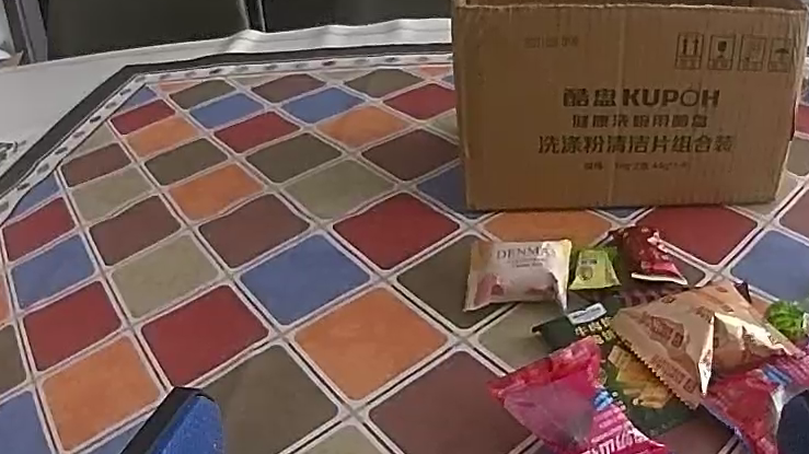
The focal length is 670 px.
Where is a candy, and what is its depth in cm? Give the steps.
Pixel: (505, 270)
Edges: (469, 275), (568, 275)
Span in pixels = 568 − 469 = 99 px
True span ≈ 5.8 cm
Depth = focal length × true span ÷ span in pixels = 670 × 5.8 ÷ 99 = 39.3 cm
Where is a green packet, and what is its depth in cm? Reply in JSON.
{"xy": [645, 398], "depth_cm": 31.4}
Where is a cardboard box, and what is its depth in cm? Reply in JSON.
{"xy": [608, 78], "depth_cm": 41.4}
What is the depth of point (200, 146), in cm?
58.5
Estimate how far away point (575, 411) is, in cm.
28.3
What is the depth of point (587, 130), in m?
0.435
